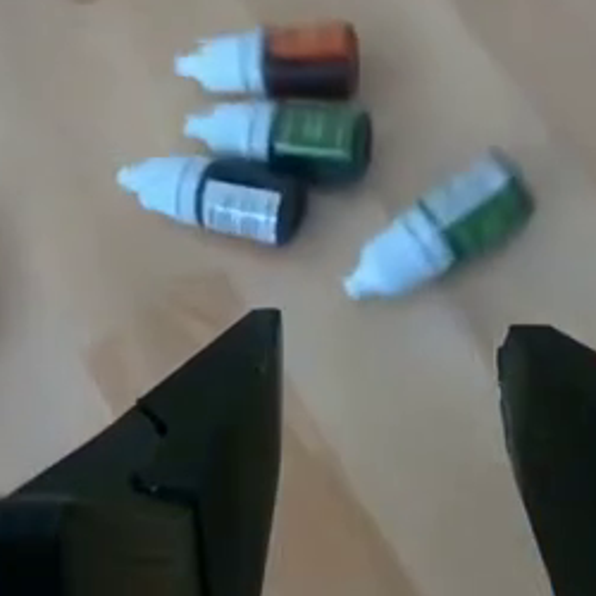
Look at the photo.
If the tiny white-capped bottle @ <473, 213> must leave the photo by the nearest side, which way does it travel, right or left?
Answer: right
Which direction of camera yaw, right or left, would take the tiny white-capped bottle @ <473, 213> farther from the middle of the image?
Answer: left
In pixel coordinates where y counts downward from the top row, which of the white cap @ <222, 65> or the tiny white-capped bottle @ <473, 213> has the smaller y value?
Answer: the white cap
